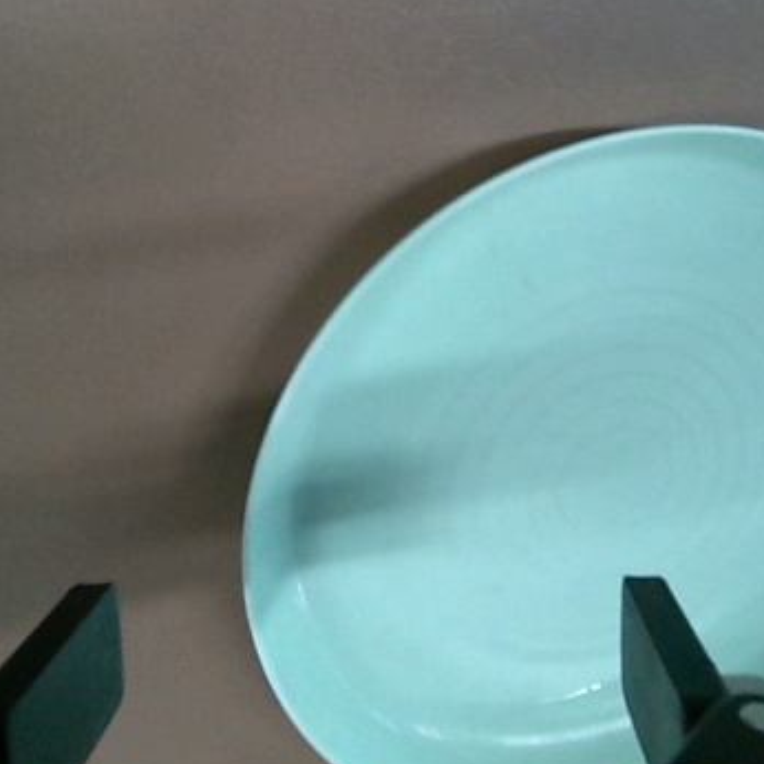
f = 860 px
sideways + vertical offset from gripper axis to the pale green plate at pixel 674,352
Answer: right: 7.0 cm and up: 3.9 cm
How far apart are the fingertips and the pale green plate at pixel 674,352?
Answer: 9.3 cm
